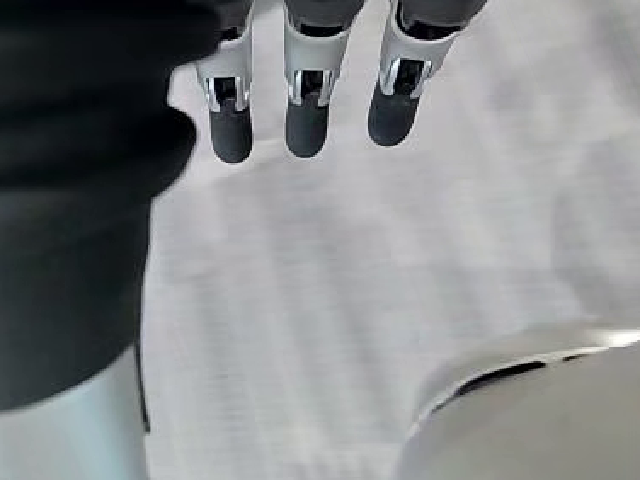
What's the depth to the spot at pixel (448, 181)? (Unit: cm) 60.0
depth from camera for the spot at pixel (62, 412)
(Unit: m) 0.063
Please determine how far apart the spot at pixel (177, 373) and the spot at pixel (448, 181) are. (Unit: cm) 41.5
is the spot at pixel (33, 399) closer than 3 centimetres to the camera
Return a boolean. False
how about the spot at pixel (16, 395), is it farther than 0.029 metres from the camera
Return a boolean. True
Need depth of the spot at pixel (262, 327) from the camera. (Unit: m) 0.643
